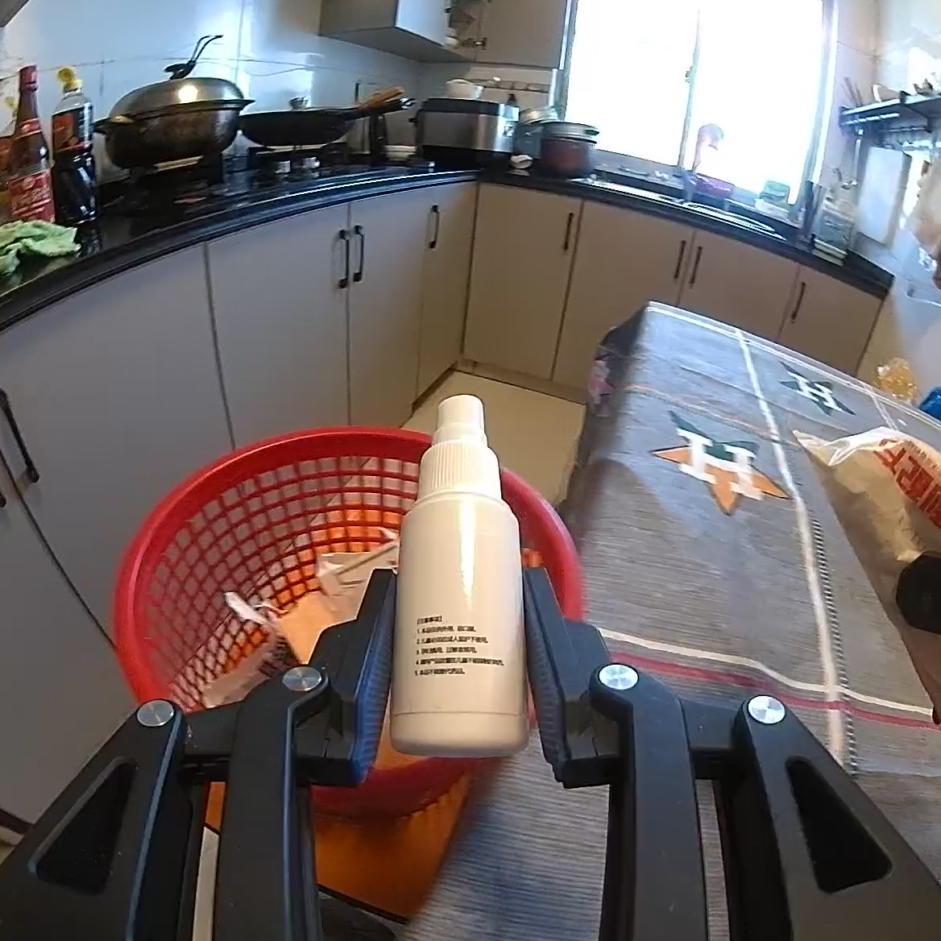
(1) Tell me which of the white bottle located at (461, 636) and the red basket located at (250, 524) is more distant from the lens.
Solution: the red basket
(2) 6 centimetres wide hole, the white bottle located at (461, 636) pass or not
Solution: yes
(3) What's the 3D distance the white bottle located at (461, 636) to the red basket located at (250, 524)?
Solution: around 21.5 centimetres
